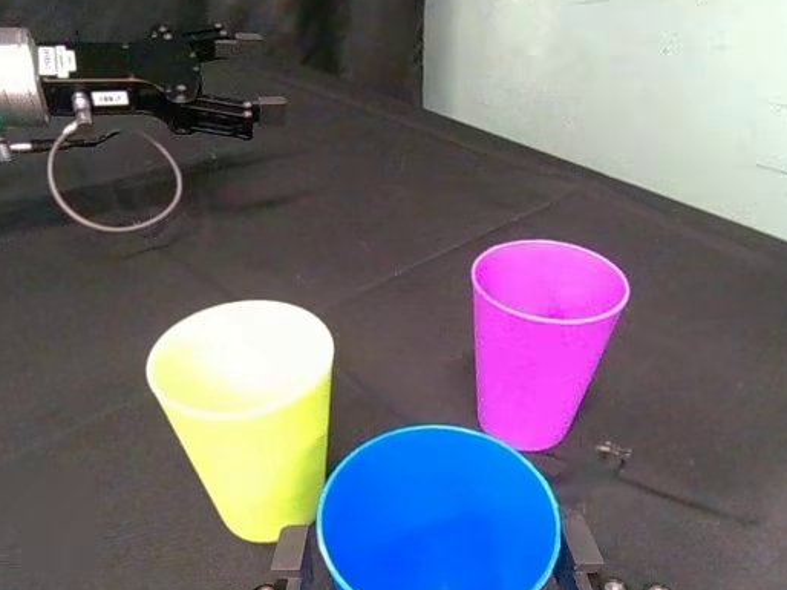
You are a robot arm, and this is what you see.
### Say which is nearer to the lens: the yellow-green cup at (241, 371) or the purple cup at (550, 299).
yellow-green cup

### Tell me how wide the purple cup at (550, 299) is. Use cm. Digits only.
5.2

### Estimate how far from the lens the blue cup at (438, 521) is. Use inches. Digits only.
7.5

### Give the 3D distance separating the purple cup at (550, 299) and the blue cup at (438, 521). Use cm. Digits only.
13.7

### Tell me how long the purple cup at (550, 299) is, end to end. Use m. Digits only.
0.093

